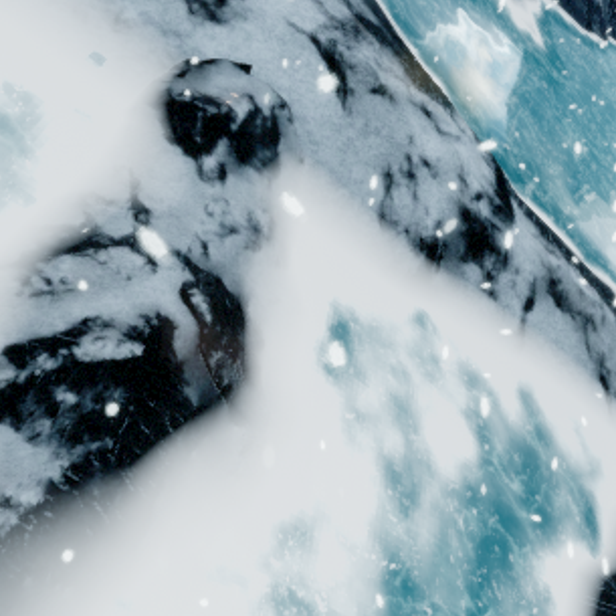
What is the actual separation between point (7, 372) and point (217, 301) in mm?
1125

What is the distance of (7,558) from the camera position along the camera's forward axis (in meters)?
2.79

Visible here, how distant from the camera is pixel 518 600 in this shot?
17.1 feet

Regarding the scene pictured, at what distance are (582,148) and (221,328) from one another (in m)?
10.4

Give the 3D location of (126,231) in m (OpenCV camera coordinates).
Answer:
(-0.98, -0.44, 3.56)

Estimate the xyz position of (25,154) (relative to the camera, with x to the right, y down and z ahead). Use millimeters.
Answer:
(-1601, -893, 3701)

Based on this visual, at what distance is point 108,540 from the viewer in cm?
314

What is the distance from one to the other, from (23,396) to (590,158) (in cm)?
1160

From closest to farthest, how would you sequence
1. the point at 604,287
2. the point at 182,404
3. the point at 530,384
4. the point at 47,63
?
1. the point at 182,404
2. the point at 47,63
3. the point at 530,384
4. the point at 604,287

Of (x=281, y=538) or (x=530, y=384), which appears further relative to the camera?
(x=530, y=384)

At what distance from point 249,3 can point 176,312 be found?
285 cm

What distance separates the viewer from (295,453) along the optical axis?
4132 mm

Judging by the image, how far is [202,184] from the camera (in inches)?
162

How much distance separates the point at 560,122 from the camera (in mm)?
11415

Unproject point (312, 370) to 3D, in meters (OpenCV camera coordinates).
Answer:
(0.04, 0.39, 4.47)

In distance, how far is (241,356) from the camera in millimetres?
3815

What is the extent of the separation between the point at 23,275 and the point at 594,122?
43.1 ft

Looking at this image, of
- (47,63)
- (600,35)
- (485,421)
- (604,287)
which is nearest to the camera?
(47,63)

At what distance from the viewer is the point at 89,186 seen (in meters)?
3.73

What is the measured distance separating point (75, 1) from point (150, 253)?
190cm

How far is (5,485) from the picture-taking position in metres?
2.81

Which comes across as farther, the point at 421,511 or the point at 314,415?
the point at 421,511

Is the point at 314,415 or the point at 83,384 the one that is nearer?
the point at 83,384
